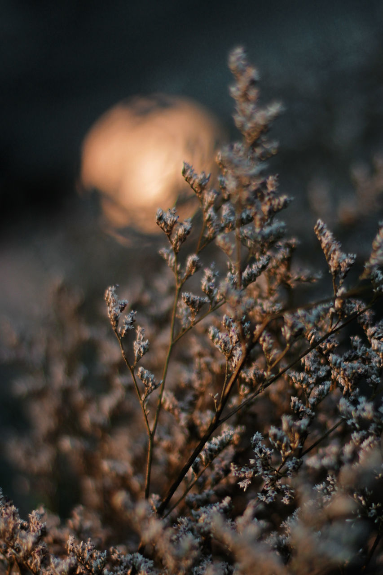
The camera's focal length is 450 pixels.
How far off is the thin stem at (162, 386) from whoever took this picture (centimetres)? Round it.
21 centimetres.
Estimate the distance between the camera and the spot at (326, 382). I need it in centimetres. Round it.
21 centimetres.
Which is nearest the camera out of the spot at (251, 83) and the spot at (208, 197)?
The spot at (251, 83).
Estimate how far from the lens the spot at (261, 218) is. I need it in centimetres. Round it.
19 centimetres.
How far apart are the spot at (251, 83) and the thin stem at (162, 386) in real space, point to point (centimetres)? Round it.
14 centimetres.
